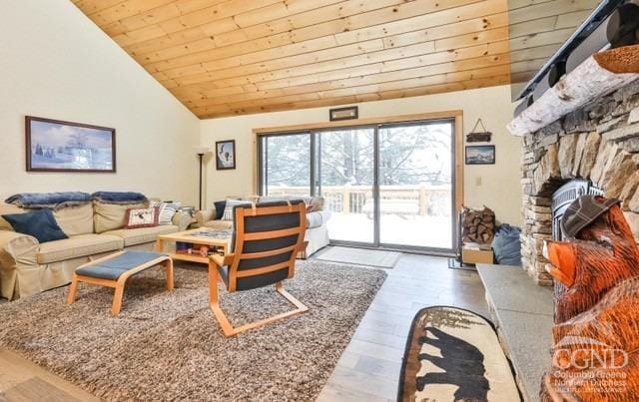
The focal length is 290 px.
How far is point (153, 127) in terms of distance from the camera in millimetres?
4730

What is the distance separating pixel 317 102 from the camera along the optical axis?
4.52 m

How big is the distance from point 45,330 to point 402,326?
2482 mm

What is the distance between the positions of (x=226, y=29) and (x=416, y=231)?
3775mm

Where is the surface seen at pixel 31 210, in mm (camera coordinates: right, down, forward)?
(-3127, 108, 3129)

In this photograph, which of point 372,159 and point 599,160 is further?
point 372,159

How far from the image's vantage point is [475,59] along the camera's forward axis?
10.7ft

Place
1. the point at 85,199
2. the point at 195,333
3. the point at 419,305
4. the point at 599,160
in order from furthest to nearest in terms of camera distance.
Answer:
the point at 85,199, the point at 419,305, the point at 195,333, the point at 599,160

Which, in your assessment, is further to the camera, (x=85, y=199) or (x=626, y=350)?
(x=85, y=199)

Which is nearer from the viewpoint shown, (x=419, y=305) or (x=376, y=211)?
(x=419, y=305)

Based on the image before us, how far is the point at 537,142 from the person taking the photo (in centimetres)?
215

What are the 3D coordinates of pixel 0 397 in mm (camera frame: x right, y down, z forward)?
(-1292, 797, 1167)

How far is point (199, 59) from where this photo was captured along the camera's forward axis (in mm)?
4043

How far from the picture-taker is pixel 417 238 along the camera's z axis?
14.3ft

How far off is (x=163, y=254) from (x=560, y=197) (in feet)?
11.0

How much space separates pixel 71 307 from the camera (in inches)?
92.3

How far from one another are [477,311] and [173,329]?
2.28 metres

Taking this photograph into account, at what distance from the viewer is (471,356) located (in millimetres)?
1638

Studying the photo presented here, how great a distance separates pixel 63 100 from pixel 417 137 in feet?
15.4

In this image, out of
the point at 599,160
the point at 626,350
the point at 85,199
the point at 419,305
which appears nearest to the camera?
the point at 626,350

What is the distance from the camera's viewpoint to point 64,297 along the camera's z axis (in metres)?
2.54

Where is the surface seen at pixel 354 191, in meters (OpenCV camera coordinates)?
(0.57, -0.16, 4.66)

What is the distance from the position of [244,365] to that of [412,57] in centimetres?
350
